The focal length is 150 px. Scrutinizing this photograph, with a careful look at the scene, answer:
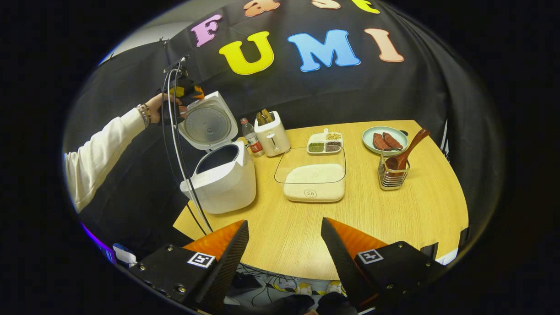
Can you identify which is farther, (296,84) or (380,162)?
(296,84)

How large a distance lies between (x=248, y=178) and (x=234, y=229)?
1.102 feet

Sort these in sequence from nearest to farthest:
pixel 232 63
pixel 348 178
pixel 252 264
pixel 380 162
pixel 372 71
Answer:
pixel 252 264
pixel 380 162
pixel 348 178
pixel 372 71
pixel 232 63

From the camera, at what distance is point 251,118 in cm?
89.6

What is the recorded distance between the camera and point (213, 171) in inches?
15.25

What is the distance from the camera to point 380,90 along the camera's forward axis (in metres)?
0.584

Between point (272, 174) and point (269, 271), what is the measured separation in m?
0.396

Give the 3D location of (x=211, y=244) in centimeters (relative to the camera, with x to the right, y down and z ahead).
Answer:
(-5.5, 7.7, 8.7)

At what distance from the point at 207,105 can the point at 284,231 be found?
0.524 m

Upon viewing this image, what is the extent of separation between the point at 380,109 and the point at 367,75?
230 mm

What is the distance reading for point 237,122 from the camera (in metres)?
0.921

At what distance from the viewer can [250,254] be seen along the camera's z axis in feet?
1.003

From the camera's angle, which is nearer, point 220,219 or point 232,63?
point 220,219

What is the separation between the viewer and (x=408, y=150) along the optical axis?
249 mm

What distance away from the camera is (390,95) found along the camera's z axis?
573 mm

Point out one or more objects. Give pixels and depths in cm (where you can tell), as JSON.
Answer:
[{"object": "white rice cooker", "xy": [226, 181], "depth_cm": 37.2}, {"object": "white sleeve", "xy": [95, 155]}, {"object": "wooden spoon", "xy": [409, 146]}, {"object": "small bottle", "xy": [252, 142], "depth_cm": 64.3}, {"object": "toaster", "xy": [272, 133], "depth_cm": 57.8}, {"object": "wire chopstick holder", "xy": [392, 175]}]

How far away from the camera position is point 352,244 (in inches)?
3.22

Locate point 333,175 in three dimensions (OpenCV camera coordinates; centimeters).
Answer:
(16.4, 6.1, 43.2)
